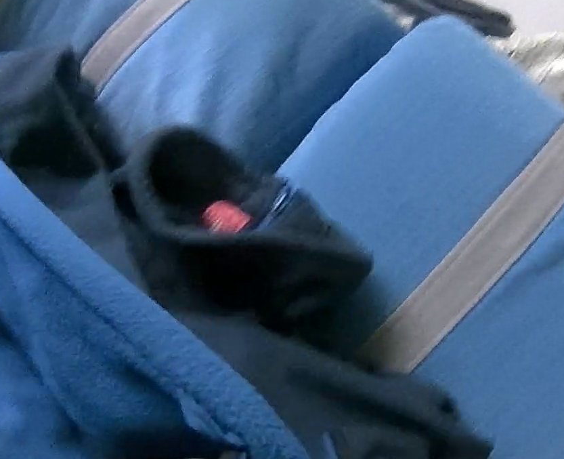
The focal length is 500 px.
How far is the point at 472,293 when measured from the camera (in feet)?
1.25

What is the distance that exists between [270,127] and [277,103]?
0.02 m

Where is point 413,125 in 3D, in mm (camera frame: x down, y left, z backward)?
(-92, -111, -418)

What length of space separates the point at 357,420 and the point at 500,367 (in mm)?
138

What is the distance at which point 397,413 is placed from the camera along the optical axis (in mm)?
315

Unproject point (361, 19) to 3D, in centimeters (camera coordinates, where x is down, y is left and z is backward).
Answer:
(-21.0, -7.6, -46.4)

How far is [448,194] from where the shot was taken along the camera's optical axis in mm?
398

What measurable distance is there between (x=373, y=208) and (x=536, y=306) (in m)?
0.16

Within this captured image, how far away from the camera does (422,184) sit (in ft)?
1.33

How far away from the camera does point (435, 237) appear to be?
0.39 metres

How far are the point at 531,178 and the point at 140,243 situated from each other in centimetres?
31.5

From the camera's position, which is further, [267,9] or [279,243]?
[267,9]

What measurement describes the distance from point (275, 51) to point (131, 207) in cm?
20.2

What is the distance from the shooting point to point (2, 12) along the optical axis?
48.5 centimetres

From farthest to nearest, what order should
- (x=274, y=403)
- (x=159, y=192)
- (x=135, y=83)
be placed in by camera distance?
(x=135, y=83), (x=159, y=192), (x=274, y=403)

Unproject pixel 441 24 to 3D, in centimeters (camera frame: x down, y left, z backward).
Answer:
(-20.6, -15.2, -44.9)

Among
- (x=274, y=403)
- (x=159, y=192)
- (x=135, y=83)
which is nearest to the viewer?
(x=274, y=403)

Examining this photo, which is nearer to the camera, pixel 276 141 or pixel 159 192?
pixel 159 192

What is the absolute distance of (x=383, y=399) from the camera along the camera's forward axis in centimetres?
31.6

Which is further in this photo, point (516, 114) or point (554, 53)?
point (554, 53)

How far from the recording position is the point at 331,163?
0.43m

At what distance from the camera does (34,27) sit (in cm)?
47.5

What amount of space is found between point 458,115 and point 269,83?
0.17 meters
